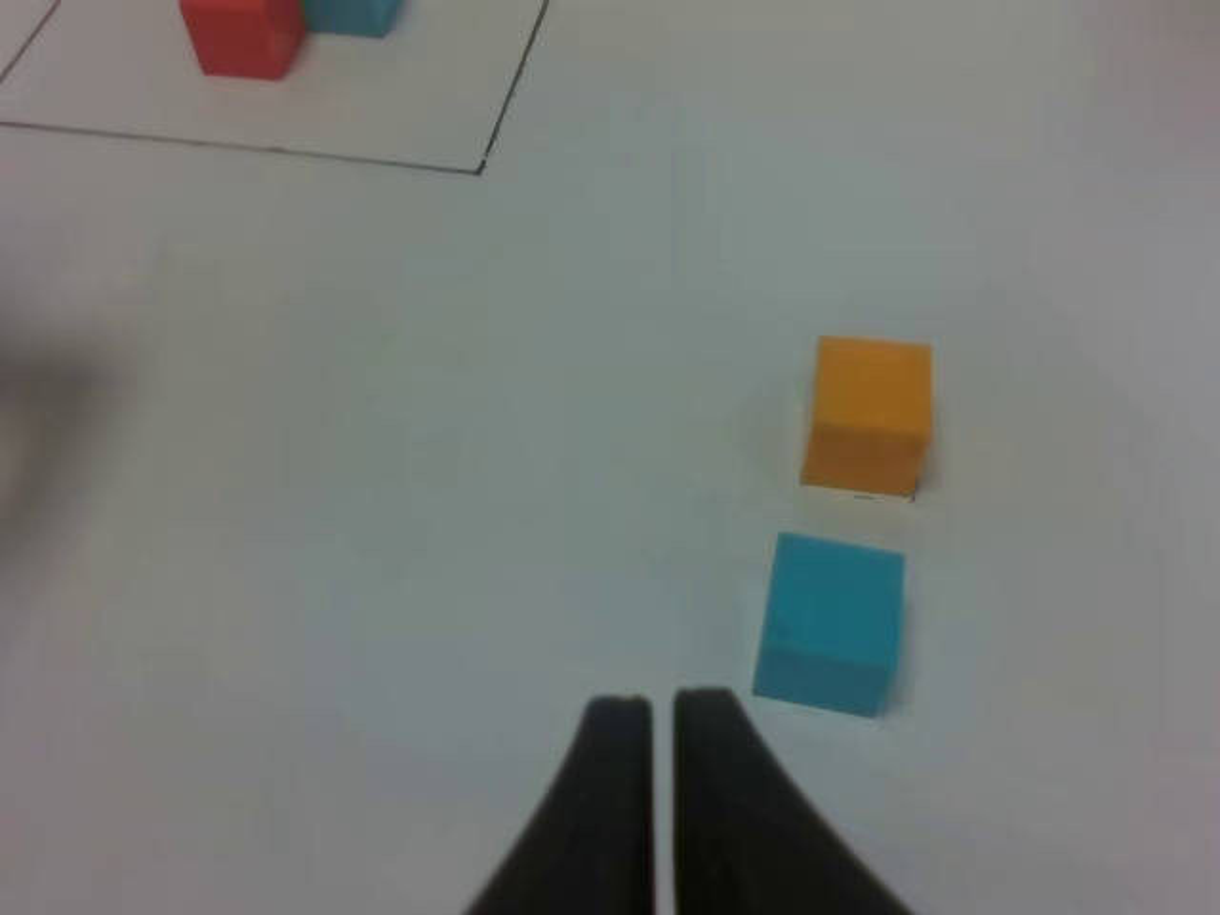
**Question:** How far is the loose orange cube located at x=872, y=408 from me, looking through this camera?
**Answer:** Looks like 39.6 centimetres.

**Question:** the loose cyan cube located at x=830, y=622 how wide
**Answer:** About 4.1 centimetres.

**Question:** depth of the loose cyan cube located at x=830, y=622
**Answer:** Maybe 35.2 centimetres.

